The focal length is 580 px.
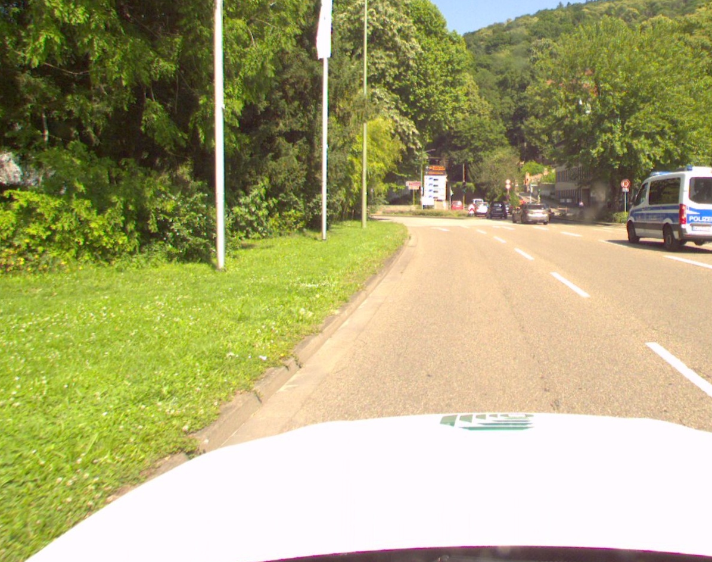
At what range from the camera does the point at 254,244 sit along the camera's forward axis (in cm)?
1841

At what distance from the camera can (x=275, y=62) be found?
12692 millimetres

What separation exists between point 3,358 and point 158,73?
8347mm

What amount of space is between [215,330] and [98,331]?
1147mm

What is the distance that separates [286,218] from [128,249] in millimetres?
9515

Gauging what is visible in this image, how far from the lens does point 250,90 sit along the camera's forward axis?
13.7m

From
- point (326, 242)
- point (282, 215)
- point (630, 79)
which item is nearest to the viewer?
point (326, 242)

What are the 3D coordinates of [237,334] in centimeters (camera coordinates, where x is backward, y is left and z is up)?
(-626, 110, -49)

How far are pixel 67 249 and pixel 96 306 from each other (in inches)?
141

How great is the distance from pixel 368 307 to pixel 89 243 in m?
5.55

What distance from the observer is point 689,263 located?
39.0 ft

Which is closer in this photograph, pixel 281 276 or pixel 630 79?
pixel 281 276

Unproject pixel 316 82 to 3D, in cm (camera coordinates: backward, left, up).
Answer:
(-1945, 127, 660)

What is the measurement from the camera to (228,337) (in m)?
6.28

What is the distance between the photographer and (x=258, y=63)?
1219 cm

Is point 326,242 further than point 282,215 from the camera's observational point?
No

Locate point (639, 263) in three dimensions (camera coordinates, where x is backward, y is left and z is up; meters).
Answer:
(-12.35, -6.49, 0.32)

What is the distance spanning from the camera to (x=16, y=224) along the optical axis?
1067cm

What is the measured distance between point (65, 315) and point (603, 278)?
26.6 ft

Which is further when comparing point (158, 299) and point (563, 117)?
point (563, 117)

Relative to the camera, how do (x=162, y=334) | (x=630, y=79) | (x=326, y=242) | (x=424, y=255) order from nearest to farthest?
(x=162, y=334)
(x=424, y=255)
(x=326, y=242)
(x=630, y=79)

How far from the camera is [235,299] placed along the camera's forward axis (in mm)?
8465

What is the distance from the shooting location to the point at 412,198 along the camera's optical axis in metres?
79.3
